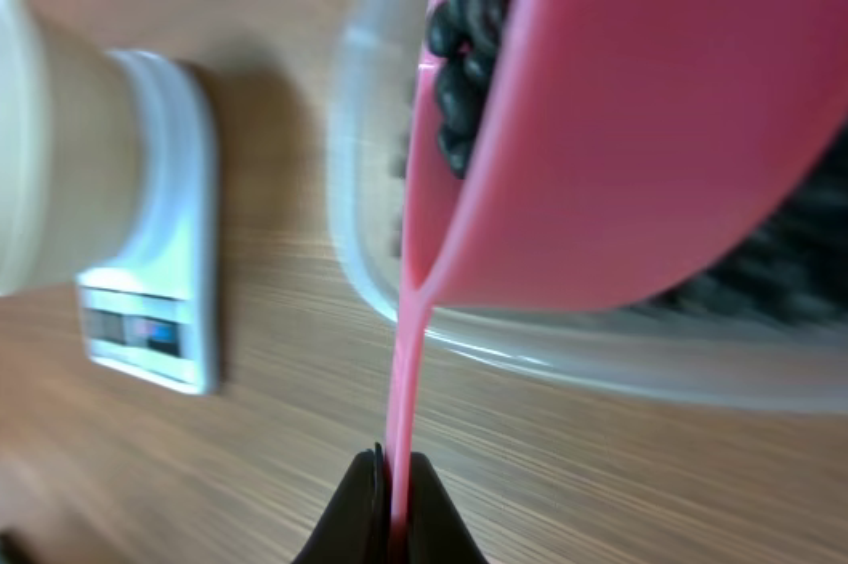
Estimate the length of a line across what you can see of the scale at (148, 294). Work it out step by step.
True size ≈ 21.3 cm
Edge pixels: (147, 53), (147, 378)
Size in the image = 378 - 53 = 325 px
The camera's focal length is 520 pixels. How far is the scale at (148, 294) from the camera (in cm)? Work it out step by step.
Depth = focal length × true size / size in the image = 520 × 21.3 / 325 = 34.1 cm
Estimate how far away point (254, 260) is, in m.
0.31
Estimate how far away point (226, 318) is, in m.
0.33
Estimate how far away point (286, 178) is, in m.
0.29
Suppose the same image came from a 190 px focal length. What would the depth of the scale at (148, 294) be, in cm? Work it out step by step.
Depth = focal length × true size / size in the image = 190 × 21.3 / 325 = 12.5 cm
